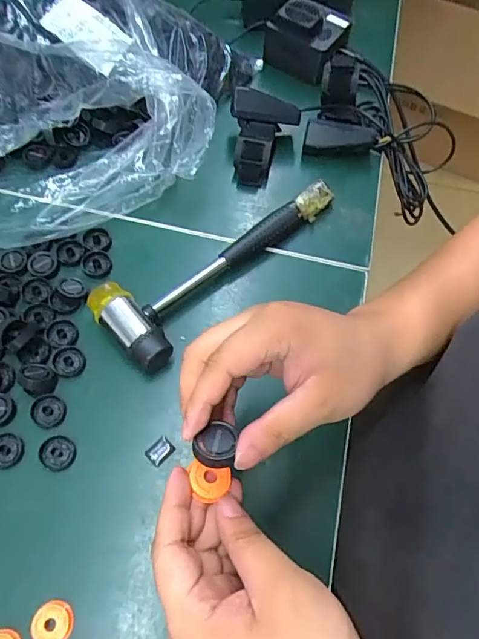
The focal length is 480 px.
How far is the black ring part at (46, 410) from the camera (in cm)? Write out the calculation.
Edge pixels: (30, 412), (66, 412)
Physical span ≈ 2.8 cm
Apparent span = 66 - 30 = 36 px
Depth = focal length · physical span / apparent span = 480 · 2.8 / 36 = 37.3 cm
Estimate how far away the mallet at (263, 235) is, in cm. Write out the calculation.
Edge pixels: (136, 366), (323, 181)
Physical span ≈ 23.5 cm
Apparent span = √((323 - 136)² + (366 - 181)²) = 263 px
Depth = focal length · physical span / apparent span = 480 · 23.5 / 263 = 42.9 cm
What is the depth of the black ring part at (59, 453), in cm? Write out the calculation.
Edge pixels: (38, 453), (76, 453)
Physical span ≈ 2.9 cm
Apparent span = 76 - 38 = 38 px
Depth = focal length · physical span / apparent span = 480 · 2.9 / 38 = 36.6 cm
